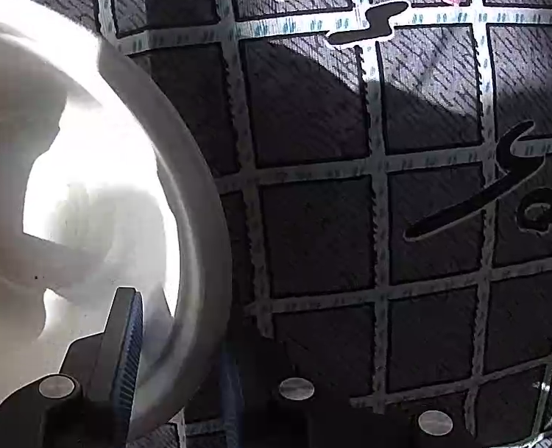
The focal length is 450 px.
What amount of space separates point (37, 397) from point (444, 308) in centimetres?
14.9

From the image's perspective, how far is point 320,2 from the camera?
0.440ft

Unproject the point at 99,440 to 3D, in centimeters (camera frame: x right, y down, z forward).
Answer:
(-2.8, 3.8, 6.7)

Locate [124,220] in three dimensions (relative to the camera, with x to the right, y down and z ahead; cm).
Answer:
(-4.7, -0.1, 13.7)

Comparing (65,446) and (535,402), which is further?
(535,402)

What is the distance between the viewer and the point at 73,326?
0.462 feet

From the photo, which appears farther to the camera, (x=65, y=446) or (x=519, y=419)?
(x=519, y=419)

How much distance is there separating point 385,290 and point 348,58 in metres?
0.084

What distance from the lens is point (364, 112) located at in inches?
5.77

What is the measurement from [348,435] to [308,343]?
0.326ft

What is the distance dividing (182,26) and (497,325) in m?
0.168

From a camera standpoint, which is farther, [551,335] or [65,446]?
[551,335]

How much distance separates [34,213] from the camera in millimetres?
138

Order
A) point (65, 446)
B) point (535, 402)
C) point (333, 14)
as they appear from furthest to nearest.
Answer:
1. point (535, 402)
2. point (333, 14)
3. point (65, 446)

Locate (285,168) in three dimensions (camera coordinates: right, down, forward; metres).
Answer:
(0.003, -0.018, 0.150)

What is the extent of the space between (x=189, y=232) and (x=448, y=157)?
0.102 meters

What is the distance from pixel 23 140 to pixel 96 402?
0.099 metres

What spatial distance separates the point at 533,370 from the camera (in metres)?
0.183

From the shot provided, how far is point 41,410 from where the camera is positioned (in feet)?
0.212

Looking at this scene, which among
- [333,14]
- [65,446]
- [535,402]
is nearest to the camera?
[65,446]

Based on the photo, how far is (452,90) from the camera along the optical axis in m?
0.146

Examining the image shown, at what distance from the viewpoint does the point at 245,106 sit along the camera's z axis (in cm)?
14.3

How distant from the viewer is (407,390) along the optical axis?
18.0 centimetres
